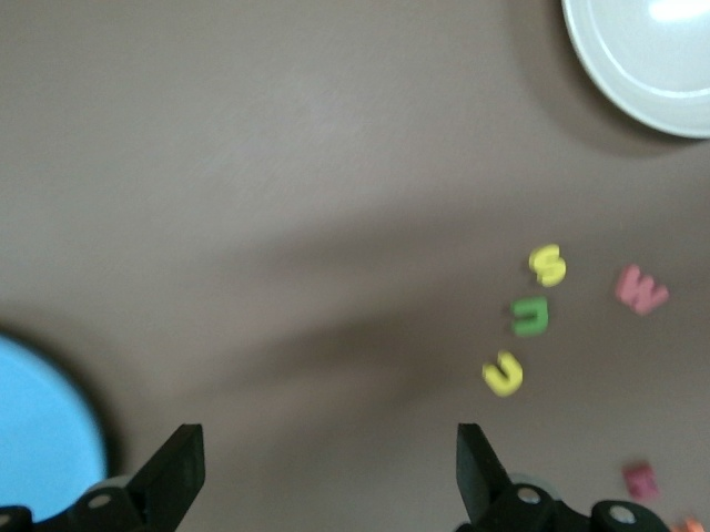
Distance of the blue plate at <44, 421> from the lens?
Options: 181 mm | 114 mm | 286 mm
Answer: 286 mm
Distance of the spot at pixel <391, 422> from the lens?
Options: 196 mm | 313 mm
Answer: 313 mm
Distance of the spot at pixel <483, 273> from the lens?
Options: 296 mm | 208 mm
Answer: 296 mm
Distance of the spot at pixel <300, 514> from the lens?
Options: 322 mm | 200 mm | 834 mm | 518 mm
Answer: 322 mm
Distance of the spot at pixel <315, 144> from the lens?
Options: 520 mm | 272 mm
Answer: 272 mm
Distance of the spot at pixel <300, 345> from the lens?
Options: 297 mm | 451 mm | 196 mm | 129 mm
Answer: 297 mm
